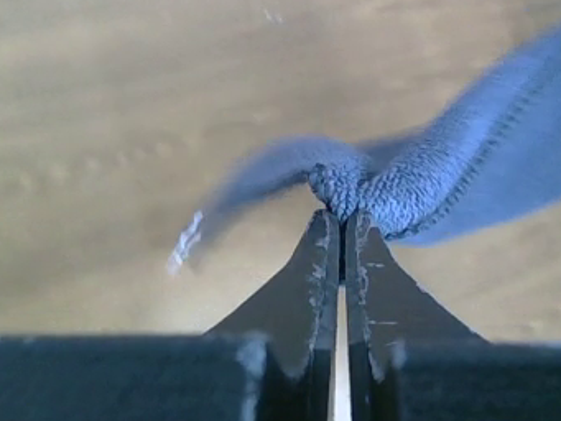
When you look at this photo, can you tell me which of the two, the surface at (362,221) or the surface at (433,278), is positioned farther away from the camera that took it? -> The surface at (433,278)
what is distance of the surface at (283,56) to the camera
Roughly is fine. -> About 54 cm
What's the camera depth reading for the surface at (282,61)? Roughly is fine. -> About 54 cm
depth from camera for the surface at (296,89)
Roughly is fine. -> About 54 cm
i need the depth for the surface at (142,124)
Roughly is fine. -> About 50 cm
